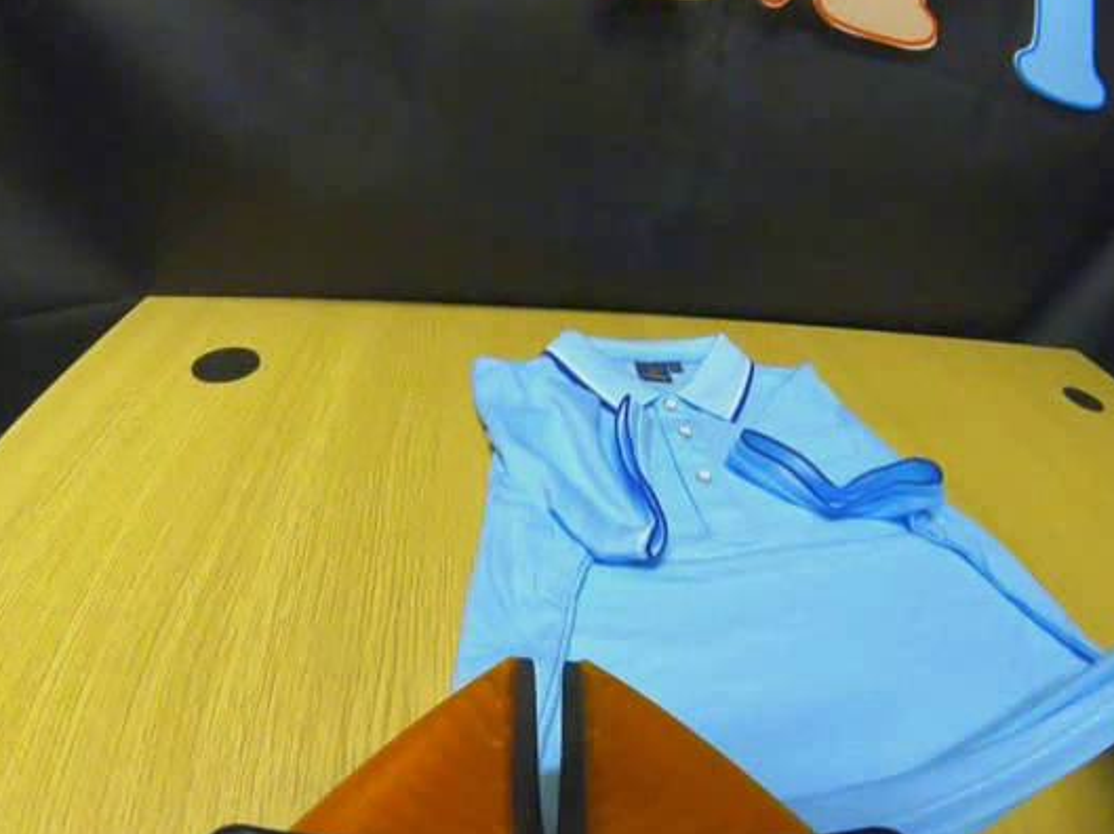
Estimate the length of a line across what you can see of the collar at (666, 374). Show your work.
Real span ~ 14.0 cm
Edges: (564, 372), (752, 377)
Span in the image = sqrt((752 - 564)**2 + (377 - 372)**2) = 188 px
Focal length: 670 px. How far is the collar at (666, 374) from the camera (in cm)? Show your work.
Depth = focal length * real span / span in the image = 670 * 14.0 / 188 = 49.9 cm
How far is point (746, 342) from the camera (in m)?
0.578
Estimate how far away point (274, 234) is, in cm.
51.8
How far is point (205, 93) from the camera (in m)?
0.435
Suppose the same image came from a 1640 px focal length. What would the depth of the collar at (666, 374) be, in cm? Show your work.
Depth = focal length * real span / span in the image = 1640 * 14.0 / 188 = 122.1 cm
